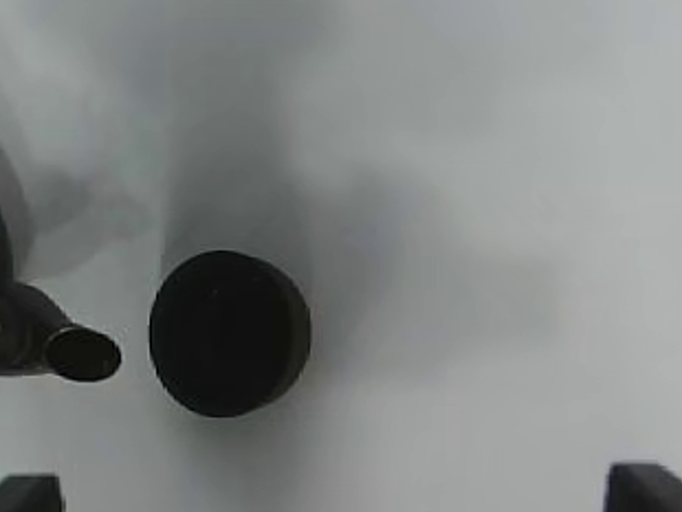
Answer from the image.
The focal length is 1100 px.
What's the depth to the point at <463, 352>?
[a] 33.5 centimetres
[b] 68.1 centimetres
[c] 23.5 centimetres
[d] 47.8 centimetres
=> [a]
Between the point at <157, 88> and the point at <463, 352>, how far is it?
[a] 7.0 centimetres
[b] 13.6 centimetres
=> [b]
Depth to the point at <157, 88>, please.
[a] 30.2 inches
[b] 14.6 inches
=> [b]
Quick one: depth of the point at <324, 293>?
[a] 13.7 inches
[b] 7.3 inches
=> [a]
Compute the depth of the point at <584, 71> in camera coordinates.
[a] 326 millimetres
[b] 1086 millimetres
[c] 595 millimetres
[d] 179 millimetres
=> [a]
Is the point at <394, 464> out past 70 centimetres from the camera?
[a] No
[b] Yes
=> [a]
